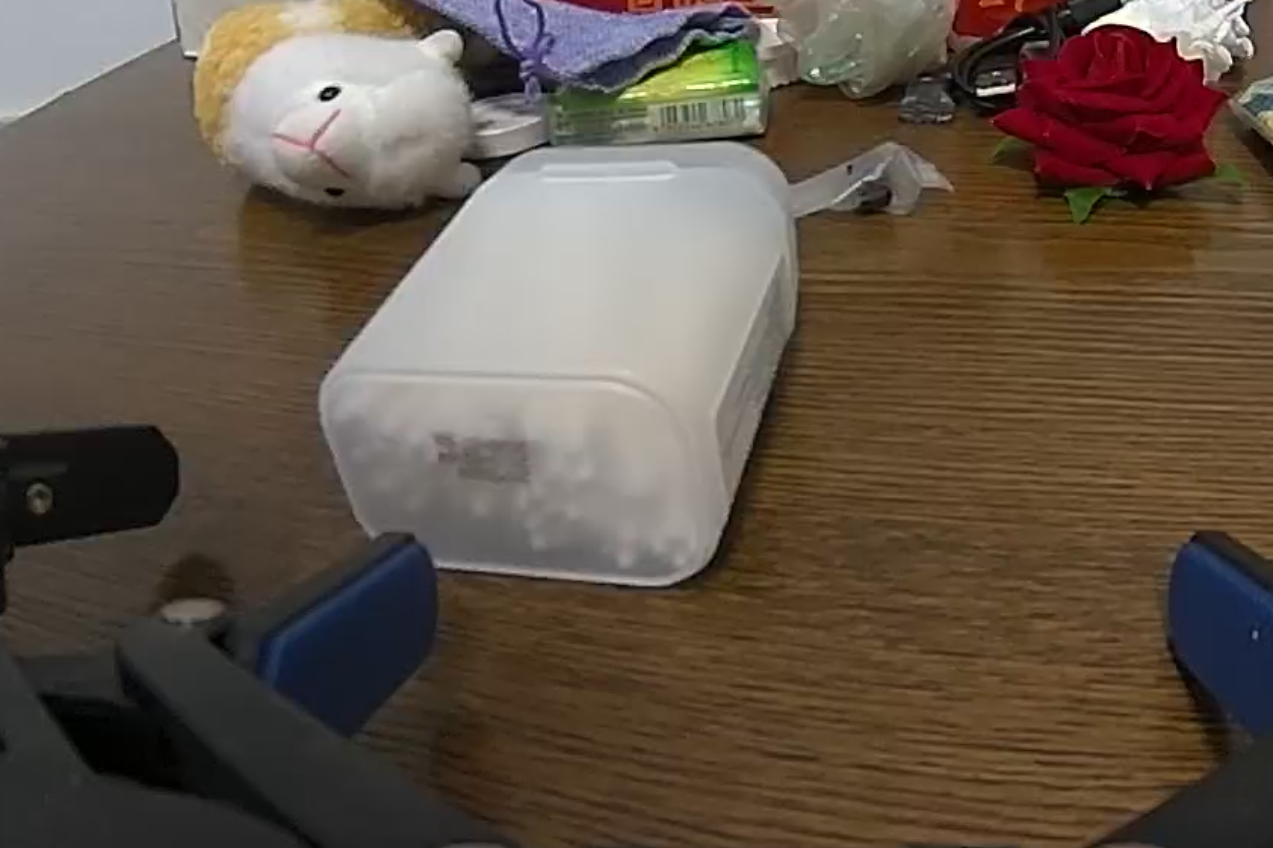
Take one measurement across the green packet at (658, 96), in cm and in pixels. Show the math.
True span ≈ 6.6 cm
Endpoints: (549, 106), (764, 87)
Apparent span = √((764 − 549)² + (106 − 87)²) = 216 px
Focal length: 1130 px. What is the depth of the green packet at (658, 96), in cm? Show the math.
Depth = focal length × true span / apparent span = 1130 × 6.6 / 216 = 34.5 cm
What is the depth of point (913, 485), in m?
0.19
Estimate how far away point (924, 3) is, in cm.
35.4
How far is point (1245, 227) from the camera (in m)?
0.27
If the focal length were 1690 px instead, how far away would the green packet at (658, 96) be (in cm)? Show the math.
Depth = focal length × true span / apparent span = 1690 × 6.6 / 216 = 51.6 cm
